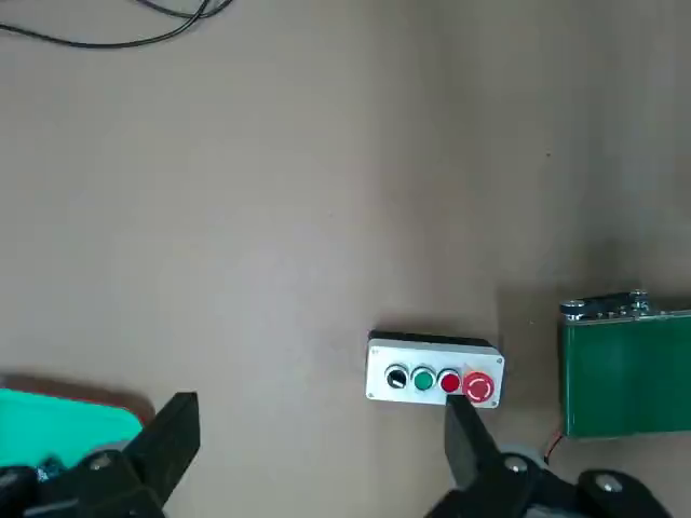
Operator: Depth to the control box located at x=432, y=357, please.
A: 375mm
B: 526mm
Robot: B
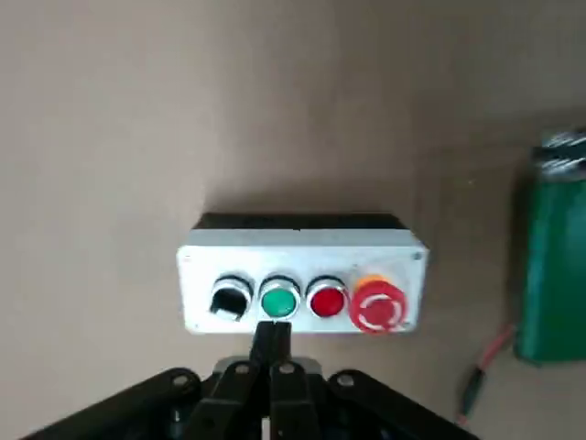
Operator: Depth to the point at x=477, y=216, please.
A: 305mm
B: 156mm
Robot: A
